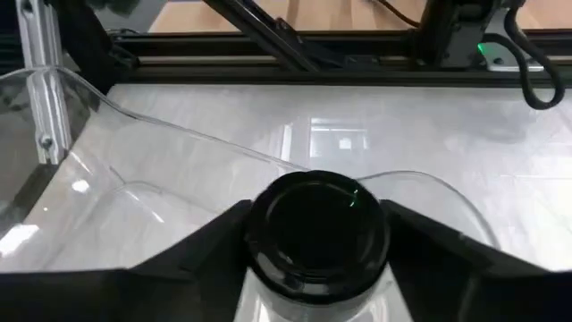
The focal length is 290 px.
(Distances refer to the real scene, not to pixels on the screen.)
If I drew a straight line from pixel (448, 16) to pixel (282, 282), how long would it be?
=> They're about 27 centimetres apart.
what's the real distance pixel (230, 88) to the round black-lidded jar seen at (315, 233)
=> About 26 centimetres apart.
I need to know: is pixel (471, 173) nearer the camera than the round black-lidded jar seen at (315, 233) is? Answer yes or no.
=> no
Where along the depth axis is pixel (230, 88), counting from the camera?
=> Looks like 32 centimetres.
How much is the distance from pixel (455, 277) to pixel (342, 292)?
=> Around 3 centimetres.
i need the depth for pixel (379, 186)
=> The depth is 23 centimetres.
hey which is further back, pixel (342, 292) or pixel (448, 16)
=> Pixel (448, 16) is more distant.
